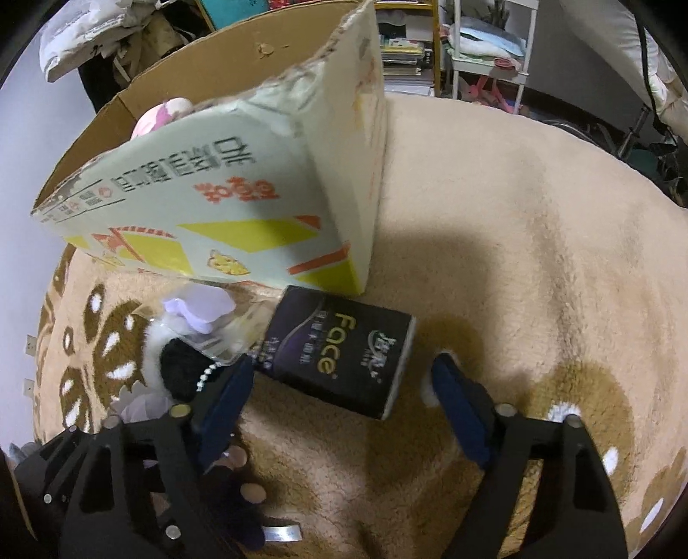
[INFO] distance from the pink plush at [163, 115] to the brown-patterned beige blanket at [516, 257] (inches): 8
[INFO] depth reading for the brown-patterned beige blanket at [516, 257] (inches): 5
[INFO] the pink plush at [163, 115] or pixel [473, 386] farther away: pink plush at [163, 115]
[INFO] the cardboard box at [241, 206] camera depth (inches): 3
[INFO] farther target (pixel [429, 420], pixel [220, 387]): pixel [429, 420]
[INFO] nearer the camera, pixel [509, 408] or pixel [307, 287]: pixel [509, 408]
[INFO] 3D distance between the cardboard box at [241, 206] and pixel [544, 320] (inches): 6
